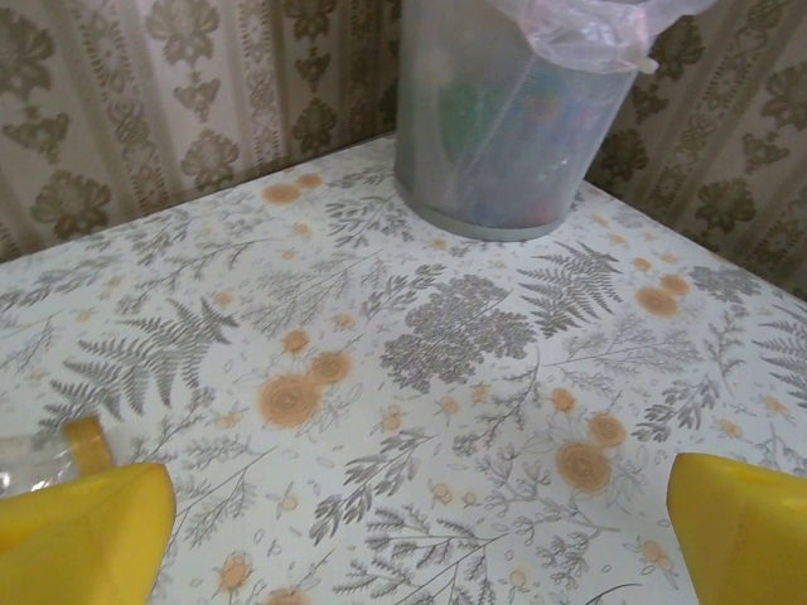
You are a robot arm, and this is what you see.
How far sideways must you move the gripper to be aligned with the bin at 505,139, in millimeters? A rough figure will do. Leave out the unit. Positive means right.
83
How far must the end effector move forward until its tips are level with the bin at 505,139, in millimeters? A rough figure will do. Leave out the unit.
388
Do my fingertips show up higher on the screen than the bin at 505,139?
no
